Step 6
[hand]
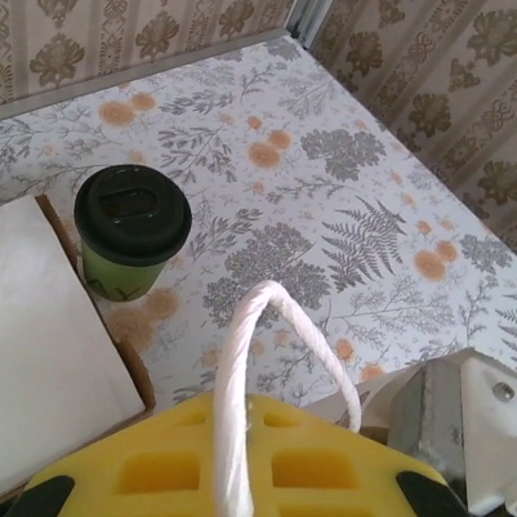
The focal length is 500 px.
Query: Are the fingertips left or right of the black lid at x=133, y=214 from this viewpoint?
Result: right
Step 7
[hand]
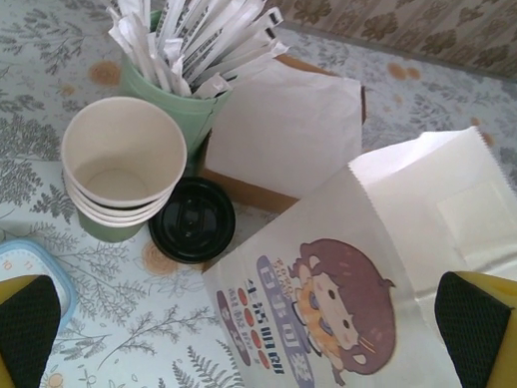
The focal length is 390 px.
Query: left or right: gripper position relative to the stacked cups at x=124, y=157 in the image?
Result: right
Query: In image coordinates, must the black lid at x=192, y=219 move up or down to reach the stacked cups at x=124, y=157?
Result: up
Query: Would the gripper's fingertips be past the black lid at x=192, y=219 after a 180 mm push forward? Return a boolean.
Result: false
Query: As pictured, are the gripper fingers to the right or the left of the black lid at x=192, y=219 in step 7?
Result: right
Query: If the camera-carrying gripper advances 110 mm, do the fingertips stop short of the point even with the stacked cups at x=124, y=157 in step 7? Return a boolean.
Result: true
